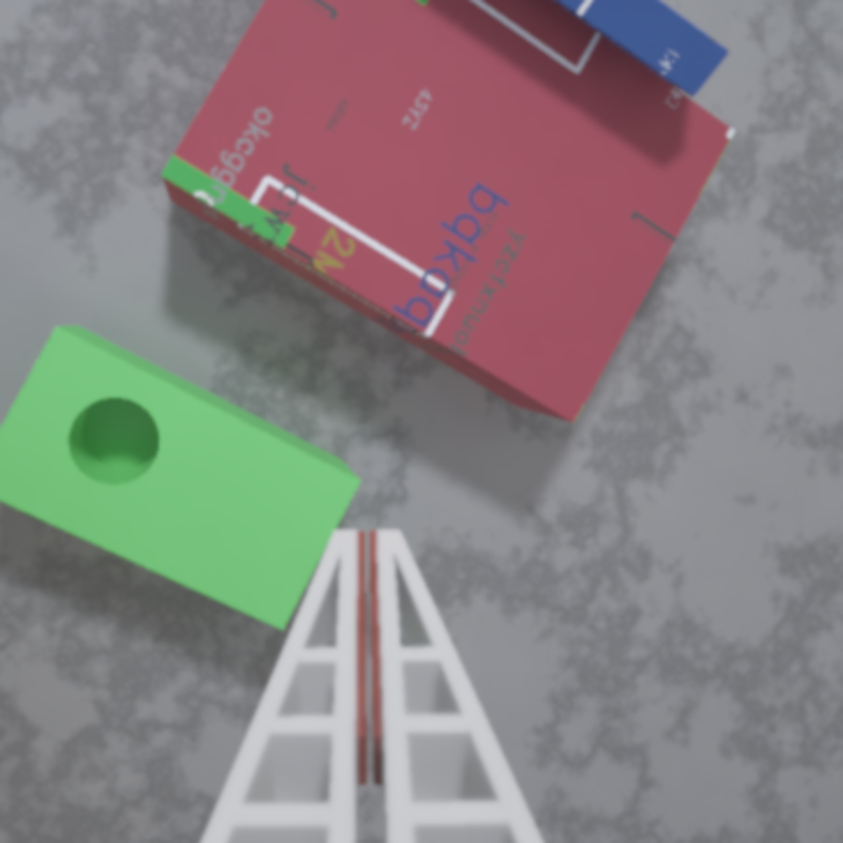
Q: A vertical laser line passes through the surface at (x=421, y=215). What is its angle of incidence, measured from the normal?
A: 0°
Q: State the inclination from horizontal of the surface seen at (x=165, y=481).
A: 0°
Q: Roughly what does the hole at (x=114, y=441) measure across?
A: 2.4 centimeters
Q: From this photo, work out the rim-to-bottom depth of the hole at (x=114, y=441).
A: 2.3 centimeters
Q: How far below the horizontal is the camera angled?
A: 73°
